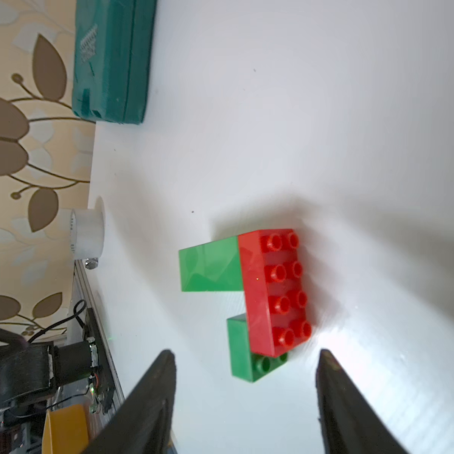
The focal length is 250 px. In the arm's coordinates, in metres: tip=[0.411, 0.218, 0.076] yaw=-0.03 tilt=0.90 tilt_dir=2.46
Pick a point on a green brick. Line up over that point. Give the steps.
Green brick: at (212, 260)
Going straight down, the gripper lands at: (328, 324)
Error right in the picture ≈ -0.068 m
Error up in the picture ≈ 0.030 m
Picture right, in the arm's axes = (cos(yaw), sin(yaw)) = (cos(-0.03), sin(-0.03)) = (1.000, -0.030)
Picture up, in the arm's axes = (-sin(yaw), cos(yaw)) = (0.030, 1.000)
Move = error right × picture right + error up × picture up = -0.068 × (1.000, -0.030) + 0.030 × (0.030, 1.000) = (-0.067, 0.032) m
Goal = tip + move = (0.411, 0.218) + (-0.067, 0.032) = (0.344, 0.250) m
Distance to move = √((-0.067)² + 0.032²) = 0.074 m
Lined up before moving (within 0.02 m)? 0.074 ≥ 0.02, so no
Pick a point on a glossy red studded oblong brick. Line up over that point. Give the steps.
Glossy red studded oblong brick: at (272, 270)
Going straight down, the gripper lands at: (328, 324)
Error right in the picture ≈ -0.020 m
Error up in the picture ≈ 0.028 m
Picture right, in the arm's axes = (cos(yaw), sin(yaw)) = (cos(-0.03), sin(-0.03)) = (1.000, -0.030)
Picture up, in the arm's axes = (-sin(yaw), cos(yaw)) = (0.030, 1.000)
Move = error right × picture right + error up × picture up = -0.020 × (1.000, -0.030) + 0.028 × (0.030, 1.000) = (-0.019, 0.029) m
Goal = tip + move = (0.411, 0.218) + (-0.019, 0.029) = (0.392, 0.247) m
Distance to move = √((-0.019)² + 0.029²) = 0.035 m
Lined up before moving (within 0.02 m)? 0.035 ≥ 0.02, so no
